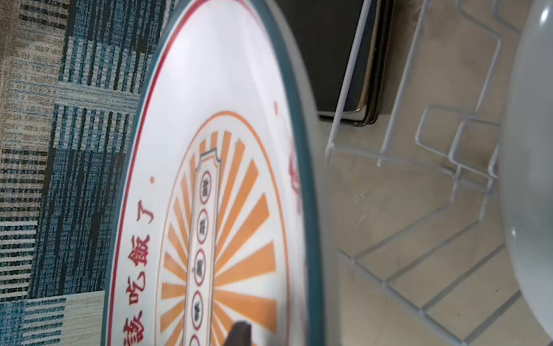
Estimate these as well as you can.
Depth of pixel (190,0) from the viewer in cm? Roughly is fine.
14 cm

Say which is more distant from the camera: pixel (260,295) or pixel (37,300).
pixel (37,300)

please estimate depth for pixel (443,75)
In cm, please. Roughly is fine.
32 cm

